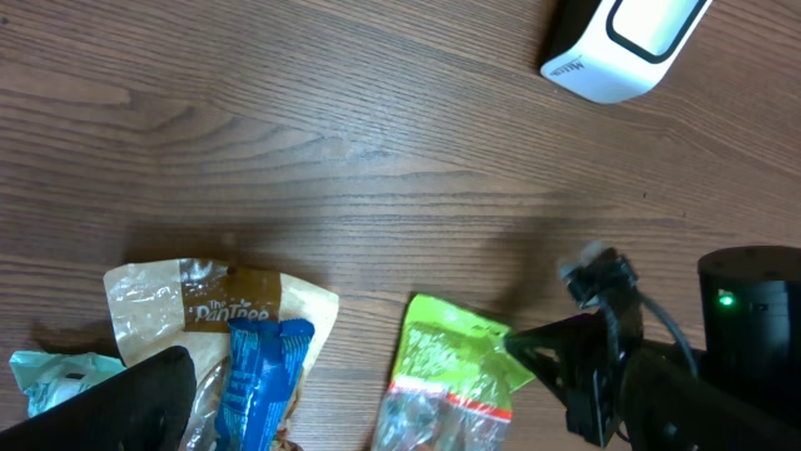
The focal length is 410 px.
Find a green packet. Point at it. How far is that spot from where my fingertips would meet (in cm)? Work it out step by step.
Where the fingertips would meet: at (398, 370), depth ≈ 9.5 cm
Green packet: at (454, 362), depth ≈ 38.4 cm
Forward = object depth - fingertip depth = 38.4 - 9.5 = 28.9 cm
Right of the fingertips ≈ 5.0 cm
Down from the fingertips ≈ 9.5 cm
Total distance = √(forward² + right² + down²) = √(28.9² + 5.0² + 9.5²) = 30.8 cm
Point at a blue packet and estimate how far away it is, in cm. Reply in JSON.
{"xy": [268, 343], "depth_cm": 27.0}
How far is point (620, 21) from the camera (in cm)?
30.6
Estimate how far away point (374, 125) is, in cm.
33.0
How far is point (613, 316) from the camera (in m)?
0.28
